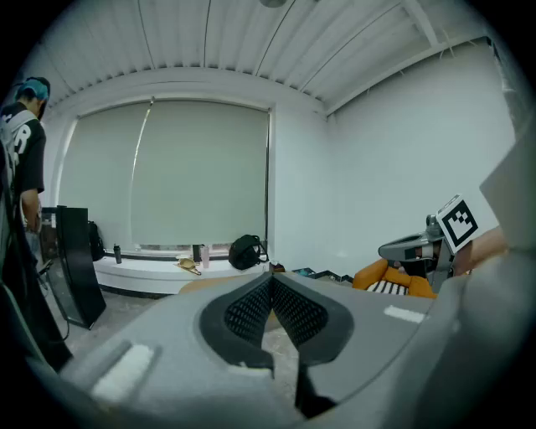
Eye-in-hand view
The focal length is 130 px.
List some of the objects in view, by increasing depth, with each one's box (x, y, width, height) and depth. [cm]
- pink bottle: [201, 246, 8, 23], 126.3 cm
- black backpack: [229, 235, 40, 35], 131.4 cm
- window roller blind: [131, 101, 137, 144], 135.5 cm

